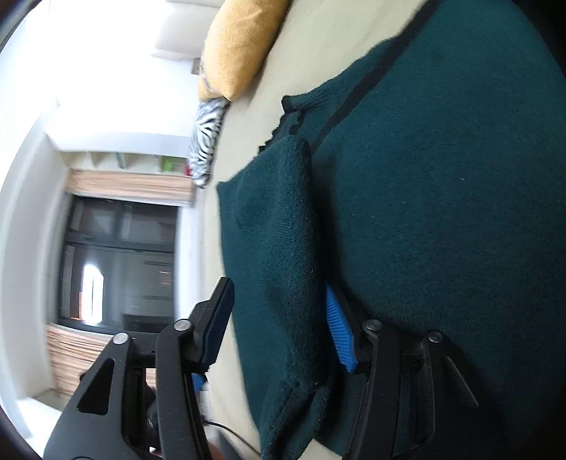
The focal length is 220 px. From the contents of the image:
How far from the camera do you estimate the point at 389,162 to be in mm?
92

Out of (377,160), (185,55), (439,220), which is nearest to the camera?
(439,220)

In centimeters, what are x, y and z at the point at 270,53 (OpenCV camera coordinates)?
(-0.7, -31.2, 29.2)

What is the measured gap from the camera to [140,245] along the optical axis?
80.95 inches

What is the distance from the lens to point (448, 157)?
65 mm

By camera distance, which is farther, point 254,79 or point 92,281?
point 92,281

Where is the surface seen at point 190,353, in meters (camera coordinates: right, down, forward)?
(-0.030, 0.043, 0.064)

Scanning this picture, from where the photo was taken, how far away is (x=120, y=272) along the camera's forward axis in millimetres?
1880

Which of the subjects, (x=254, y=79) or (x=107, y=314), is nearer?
(x=254, y=79)

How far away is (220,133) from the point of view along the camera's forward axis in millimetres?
615

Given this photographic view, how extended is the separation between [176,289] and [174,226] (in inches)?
27.83

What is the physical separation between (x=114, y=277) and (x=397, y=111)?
2550mm

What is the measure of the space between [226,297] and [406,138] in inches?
4.51

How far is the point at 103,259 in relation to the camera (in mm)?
1814

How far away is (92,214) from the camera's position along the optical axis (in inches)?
72.60

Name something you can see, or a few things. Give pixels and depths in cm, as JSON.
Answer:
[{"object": "garment", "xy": [442, 212], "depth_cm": 6.9}]

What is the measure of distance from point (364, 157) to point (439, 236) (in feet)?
0.187

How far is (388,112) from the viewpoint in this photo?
9.0 cm
